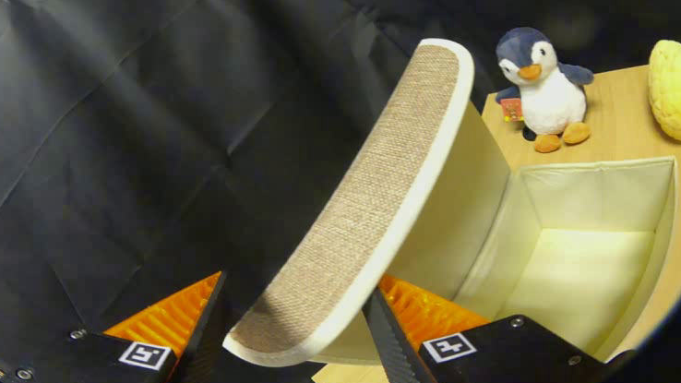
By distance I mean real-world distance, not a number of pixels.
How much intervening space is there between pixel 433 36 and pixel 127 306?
117.8cm

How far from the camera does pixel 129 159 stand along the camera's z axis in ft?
1.84

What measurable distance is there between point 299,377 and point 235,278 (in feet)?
1.39

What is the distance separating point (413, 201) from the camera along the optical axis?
0.12 meters

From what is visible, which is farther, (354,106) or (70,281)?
(354,106)

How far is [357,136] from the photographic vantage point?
838 mm

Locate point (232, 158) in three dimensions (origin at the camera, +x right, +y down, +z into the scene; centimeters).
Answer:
(-25.3, -8.6, 67.3)

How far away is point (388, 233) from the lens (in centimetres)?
12.0

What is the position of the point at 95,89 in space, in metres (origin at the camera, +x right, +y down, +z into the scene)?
(-0.581, -0.264, 0.509)

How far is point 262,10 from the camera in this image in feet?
2.23

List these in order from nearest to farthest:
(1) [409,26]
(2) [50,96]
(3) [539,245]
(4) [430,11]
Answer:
(3) [539,245]
(2) [50,96]
(4) [430,11]
(1) [409,26]

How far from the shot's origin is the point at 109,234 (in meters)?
0.54

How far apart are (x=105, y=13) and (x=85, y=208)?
1.989 ft

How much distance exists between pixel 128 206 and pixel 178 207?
0.12 metres

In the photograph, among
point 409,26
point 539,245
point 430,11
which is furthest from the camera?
point 409,26

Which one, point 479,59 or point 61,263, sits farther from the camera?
point 479,59

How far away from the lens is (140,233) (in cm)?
57.3

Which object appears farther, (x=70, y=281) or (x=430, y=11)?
(x=430, y=11)

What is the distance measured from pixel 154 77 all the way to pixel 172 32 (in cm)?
15.9

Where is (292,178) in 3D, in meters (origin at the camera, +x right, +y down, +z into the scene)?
(-0.117, -0.036, 0.745)

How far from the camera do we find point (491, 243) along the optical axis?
0.27m

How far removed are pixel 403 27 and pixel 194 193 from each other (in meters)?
0.79

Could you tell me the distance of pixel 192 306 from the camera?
10.0cm
